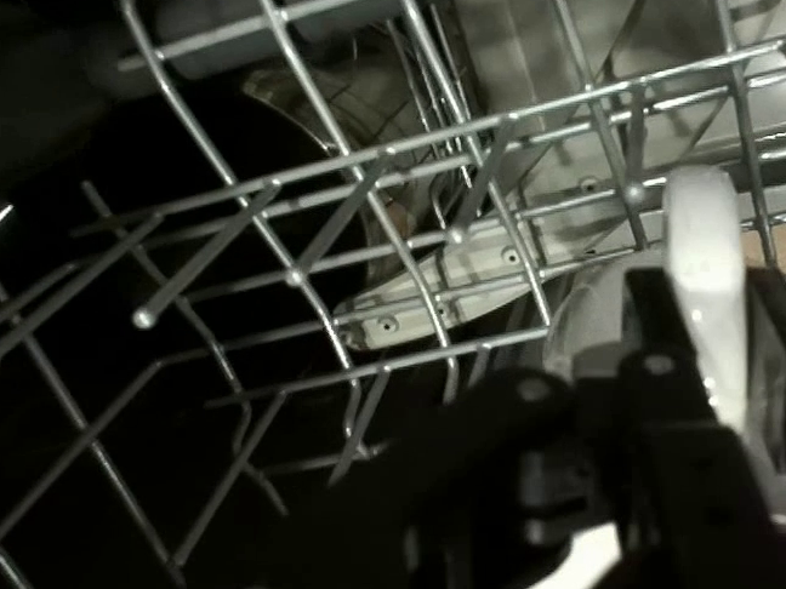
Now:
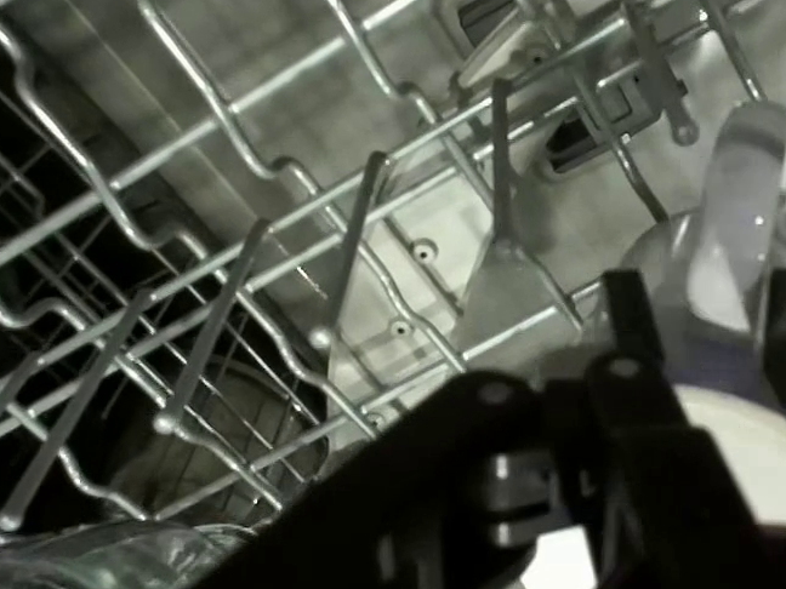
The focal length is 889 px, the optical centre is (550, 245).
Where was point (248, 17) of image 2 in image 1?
out of view
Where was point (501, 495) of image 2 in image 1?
on the gripper
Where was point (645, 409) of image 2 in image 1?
on the gripper
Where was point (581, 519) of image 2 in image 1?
on the gripper
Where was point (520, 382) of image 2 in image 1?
on the gripper
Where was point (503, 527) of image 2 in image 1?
on the gripper
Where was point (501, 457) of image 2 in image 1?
on the gripper
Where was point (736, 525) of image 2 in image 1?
on the gripper
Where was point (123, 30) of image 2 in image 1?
out of view
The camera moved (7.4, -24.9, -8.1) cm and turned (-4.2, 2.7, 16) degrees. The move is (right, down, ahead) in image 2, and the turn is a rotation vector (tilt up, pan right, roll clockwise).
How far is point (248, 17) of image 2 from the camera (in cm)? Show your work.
In image 1: out of view, so can't triangulate
Estimated depth ~ 64.9 cm
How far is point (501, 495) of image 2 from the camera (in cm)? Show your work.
In image 1: it moves with the camera, so can't triangulate
Estimated depth ~ 11.7 cm
